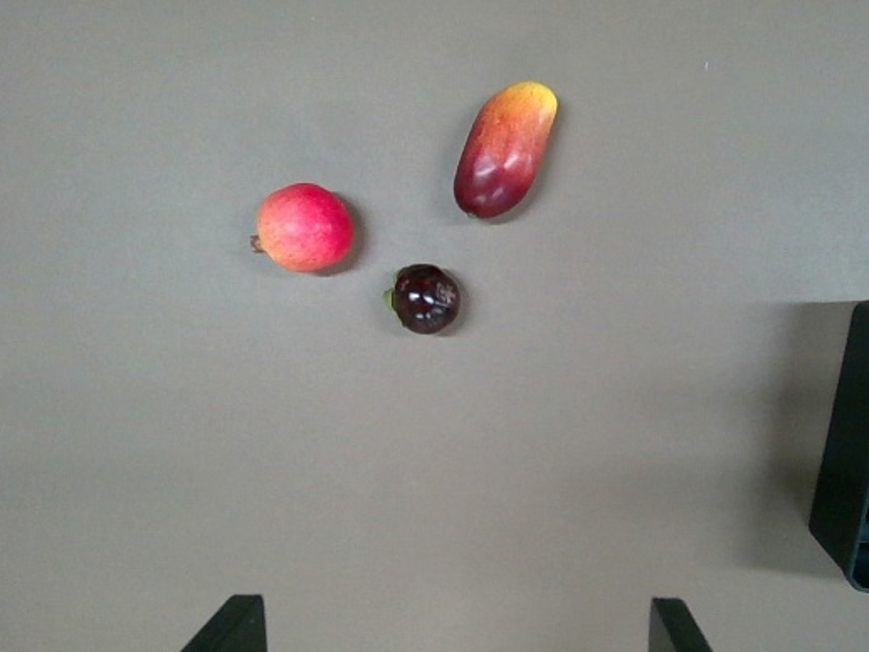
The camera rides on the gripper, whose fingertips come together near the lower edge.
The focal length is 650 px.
In the tool frame, what's the up-or-down component of the offset to the elongated fruit located at (501, 158) from the tool axis? Answer: 21.3 centimetres up
How much do the fingers need to go left or right to get in line with the elongated fruit located at (501, 158)? Answer: 1.3 centimetres right
What is the forward (approach-axis) distance from the jaw tips to the elongated fruit located at (501, 158)? Answer: 38.3 centimetres
